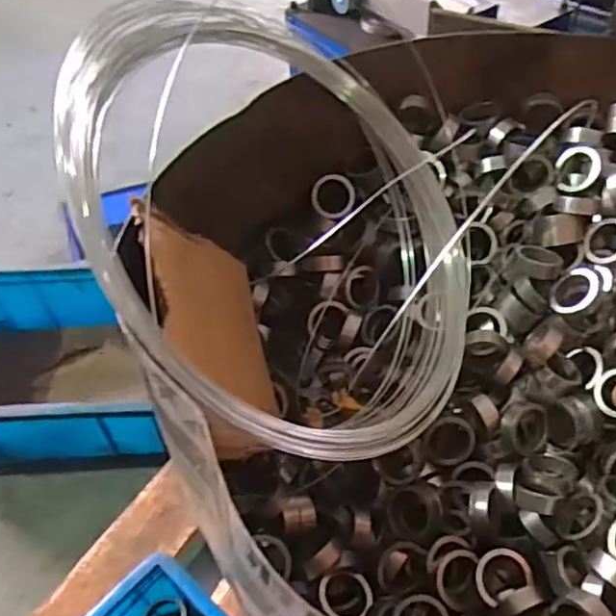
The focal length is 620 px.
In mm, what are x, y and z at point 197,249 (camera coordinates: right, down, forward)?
(-84, -45, 491)

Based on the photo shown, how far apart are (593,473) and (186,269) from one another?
386mm

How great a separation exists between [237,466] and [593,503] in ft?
0.944

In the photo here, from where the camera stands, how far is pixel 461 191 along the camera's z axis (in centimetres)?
63.8

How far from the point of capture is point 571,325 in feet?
1.819

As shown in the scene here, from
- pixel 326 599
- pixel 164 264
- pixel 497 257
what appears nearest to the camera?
pixel 164 264

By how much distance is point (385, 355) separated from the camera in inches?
22.86

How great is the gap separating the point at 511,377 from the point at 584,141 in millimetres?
256

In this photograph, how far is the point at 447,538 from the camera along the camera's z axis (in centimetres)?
49.9

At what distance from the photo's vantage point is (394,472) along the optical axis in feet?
1.730

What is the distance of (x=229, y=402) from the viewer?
1.300ft

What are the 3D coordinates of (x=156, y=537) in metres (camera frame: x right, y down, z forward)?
(-0.184, 0.283, 0.771)

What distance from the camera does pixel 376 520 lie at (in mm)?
517

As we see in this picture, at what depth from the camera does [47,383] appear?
106.4cm

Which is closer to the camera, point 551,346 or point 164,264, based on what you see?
point 164,264

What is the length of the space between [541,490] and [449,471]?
0.267ft

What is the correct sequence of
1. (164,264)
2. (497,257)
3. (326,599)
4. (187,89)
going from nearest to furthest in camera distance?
(164,264), (326,599), (497,257), (187,89)

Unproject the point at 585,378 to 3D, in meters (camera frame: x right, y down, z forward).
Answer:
(0.254, 0.065, 0.545)

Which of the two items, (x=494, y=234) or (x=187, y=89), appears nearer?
(x=494, y=234)

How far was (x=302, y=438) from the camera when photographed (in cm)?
43.1

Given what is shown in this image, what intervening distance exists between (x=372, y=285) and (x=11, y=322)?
30.85 inches

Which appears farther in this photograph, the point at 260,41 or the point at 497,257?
the point at 497,257

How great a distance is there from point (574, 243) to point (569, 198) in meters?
0.042
